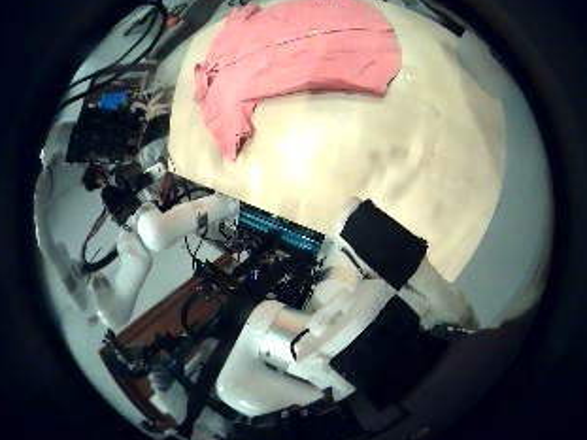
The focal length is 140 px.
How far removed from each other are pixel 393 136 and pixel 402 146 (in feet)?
0.09

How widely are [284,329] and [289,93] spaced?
0.46m

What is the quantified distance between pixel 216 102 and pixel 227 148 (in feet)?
0.56

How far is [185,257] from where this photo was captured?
155.1 centimetres

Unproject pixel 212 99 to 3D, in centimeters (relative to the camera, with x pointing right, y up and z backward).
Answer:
(-26.7, 39.6, -33.0)

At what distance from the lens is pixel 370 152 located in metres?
0.25

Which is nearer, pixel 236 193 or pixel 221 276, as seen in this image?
pixel 221 276

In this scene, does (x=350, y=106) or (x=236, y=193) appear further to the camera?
(x=236, y=193)

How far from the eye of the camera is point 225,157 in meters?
0.39

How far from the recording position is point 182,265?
144.2 cm

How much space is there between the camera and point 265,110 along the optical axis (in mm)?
296

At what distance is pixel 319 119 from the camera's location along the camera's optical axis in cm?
26.3

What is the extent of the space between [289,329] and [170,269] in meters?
1.94

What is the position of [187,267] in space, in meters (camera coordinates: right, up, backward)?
(-1.294, -0.591, -1.452)

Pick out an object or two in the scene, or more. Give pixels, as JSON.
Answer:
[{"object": "shirt", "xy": [297, 59]}]

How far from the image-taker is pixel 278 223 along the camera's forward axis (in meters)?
0.47

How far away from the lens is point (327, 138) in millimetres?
274
